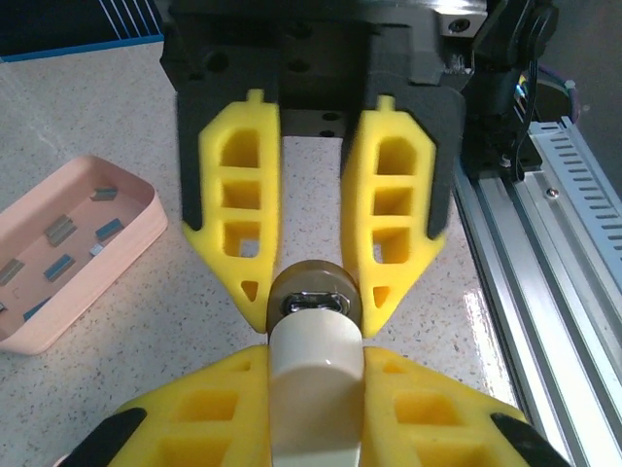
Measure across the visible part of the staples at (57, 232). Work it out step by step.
True size: about 3.0 cm
Edges: (49, 241), (71, 219)
Size in pixels = sqrt((71 - 49)^2 + (241 - 219)^2) = 31 px
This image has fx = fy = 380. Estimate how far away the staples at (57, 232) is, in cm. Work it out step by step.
Depth = focal length * true size / size in pixels = 380 * 3.0 / 31 = 36.8 cm
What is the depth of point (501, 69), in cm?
34.4
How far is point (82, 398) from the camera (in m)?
0.289
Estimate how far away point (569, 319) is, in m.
0.278
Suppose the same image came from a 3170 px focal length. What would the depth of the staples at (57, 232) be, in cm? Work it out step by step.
Depth = focal length * true size / size in pixels = 3170 * 3.0 / 31 = 306.8 cm
